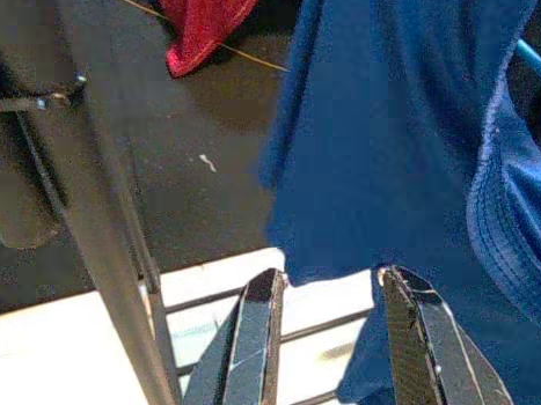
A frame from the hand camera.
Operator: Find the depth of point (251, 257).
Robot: 1.007 metres
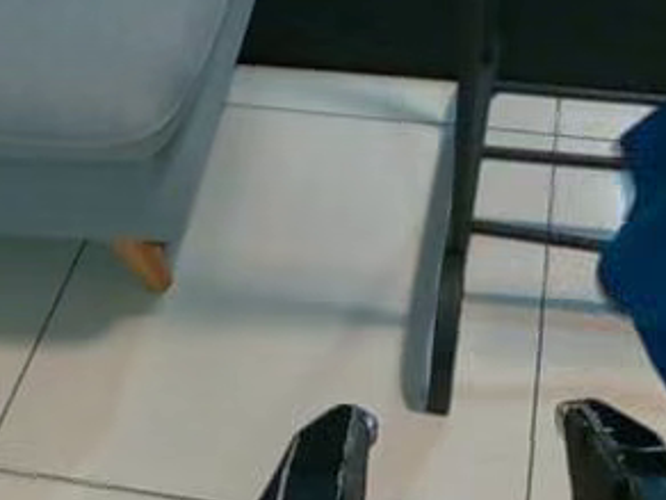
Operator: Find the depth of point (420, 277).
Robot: 1.086 metres
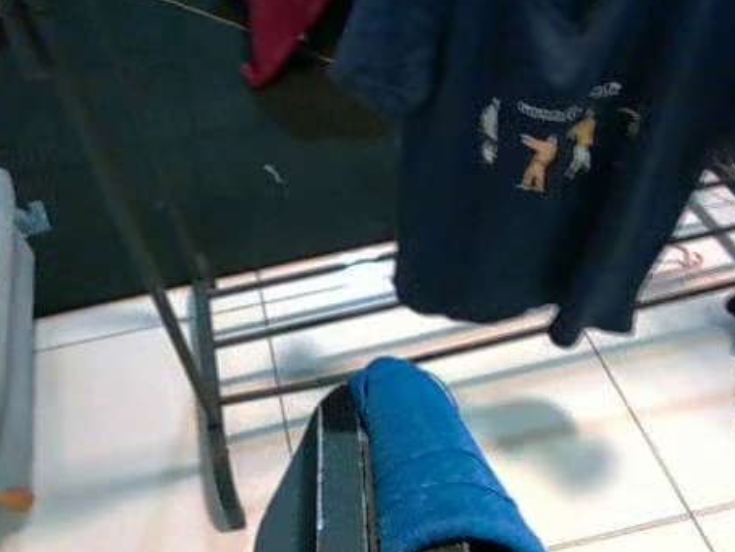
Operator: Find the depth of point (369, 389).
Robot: 0.097 metres
